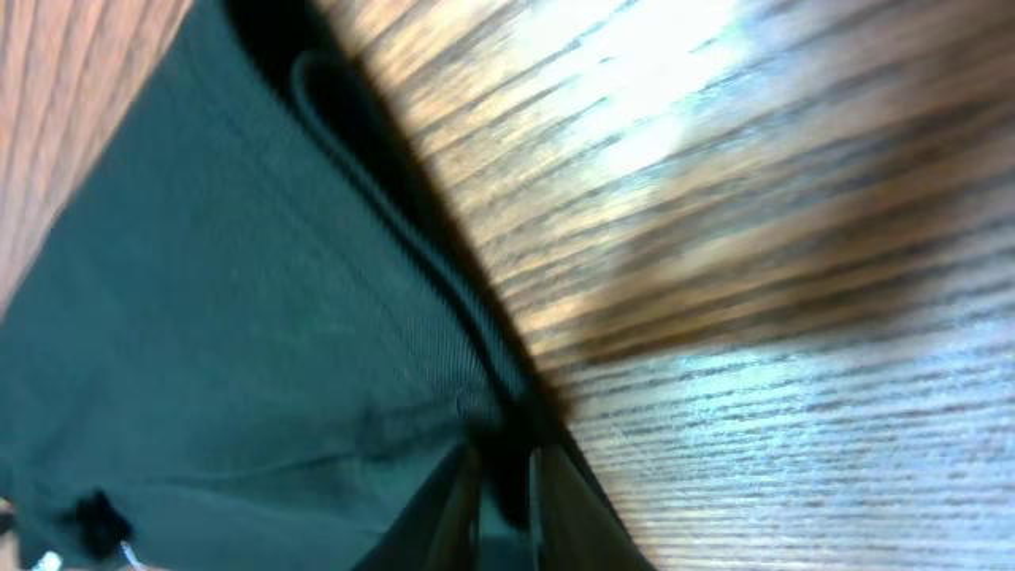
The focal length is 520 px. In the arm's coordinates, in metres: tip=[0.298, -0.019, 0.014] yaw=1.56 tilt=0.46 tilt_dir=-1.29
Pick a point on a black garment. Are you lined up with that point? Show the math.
Black garment: at (259, 356)
Going straight down, the gripper lands at: (548, 392)
Offset right in the image ≈ -0.090 m
Offset up in the image ≈ -0.019 m (measured in the arm's xy plane; from this camera angle, the point appears above the landing spot)
Image right, in the arm's axes = (cos(yaw), sin(yaw)) = (cos(1.56), sin(1.56)) = (0.011, 1.000)
Image up, in the arm's axes = (-sin(yaw), cos(yaw)) = (-1.000, 0.011)
Move = offset right * image right + offset up * image up = -0.090 * (0.011, 1.000) + (-0.019) * (-1.000, 0.011) = (0.018, -0.090) m
Goal = tip + move = (0.298, -0.019) + (0.018, -0.090) = (0.316, -0.109) m
Distance to move = sqrt(0.018^2 + (-0.090)^2) = 0.092 m
Lined up (within 0.02 m)? 0.092 >= 0.02, so no
